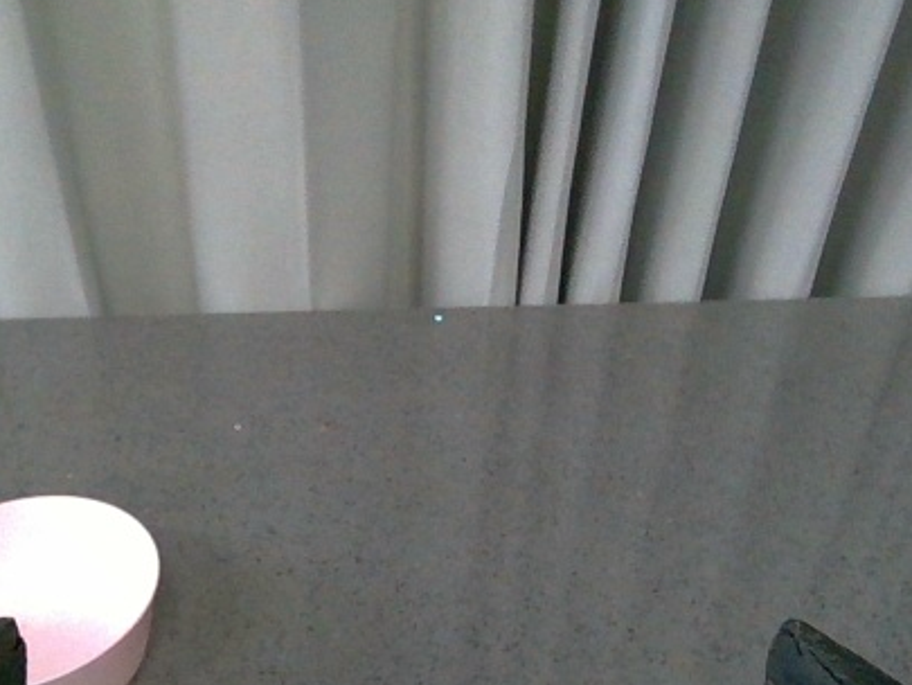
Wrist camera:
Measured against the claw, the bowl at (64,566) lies left.
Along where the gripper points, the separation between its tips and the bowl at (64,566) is 27.1 centimeters.
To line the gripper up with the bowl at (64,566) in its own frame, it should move 13.5 centimeters to the left and 20.0 centimeters down.
